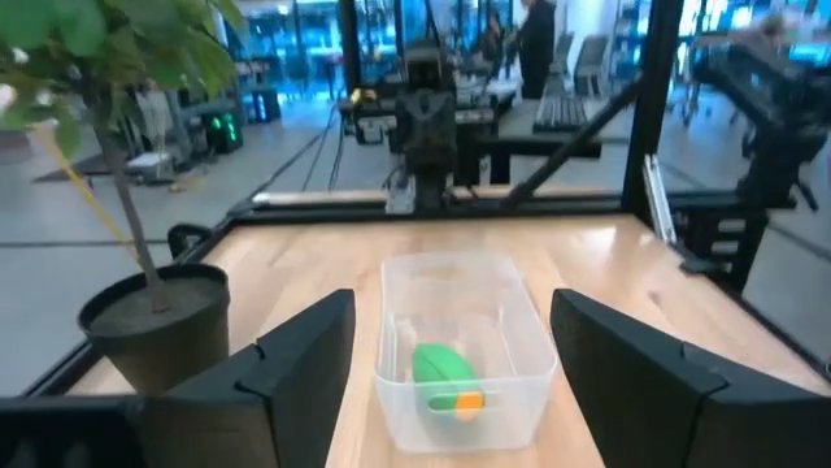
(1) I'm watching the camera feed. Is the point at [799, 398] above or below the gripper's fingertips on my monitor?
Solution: In the photo, the point at [799, 398] is below the gripper's fingertips.
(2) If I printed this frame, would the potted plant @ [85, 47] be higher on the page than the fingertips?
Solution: Yes.
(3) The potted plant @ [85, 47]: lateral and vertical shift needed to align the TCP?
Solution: Needs 0.202m to the left and 0.077m up to point at the potted plant @ [85, 47].
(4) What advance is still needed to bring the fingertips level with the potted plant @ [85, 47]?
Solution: Approx. 0.164m.
